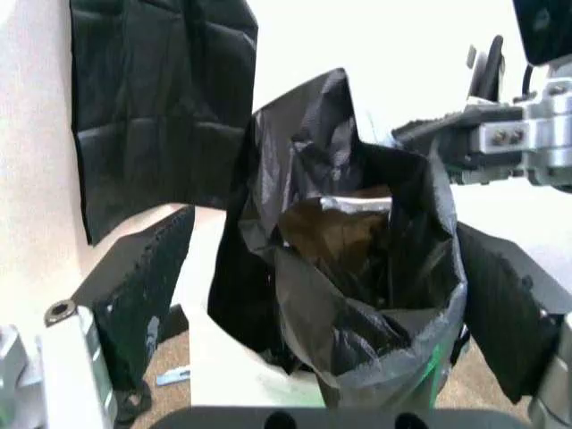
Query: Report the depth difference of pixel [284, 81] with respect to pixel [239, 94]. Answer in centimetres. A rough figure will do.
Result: roughly 17 cm
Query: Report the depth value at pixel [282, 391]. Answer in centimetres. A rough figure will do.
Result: roughly 20 cm
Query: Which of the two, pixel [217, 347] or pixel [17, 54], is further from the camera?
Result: pixel [17, 54]
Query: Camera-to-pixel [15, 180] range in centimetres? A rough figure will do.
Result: roughly 36 cm
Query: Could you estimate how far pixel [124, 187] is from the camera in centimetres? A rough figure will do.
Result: roughly 42 cm
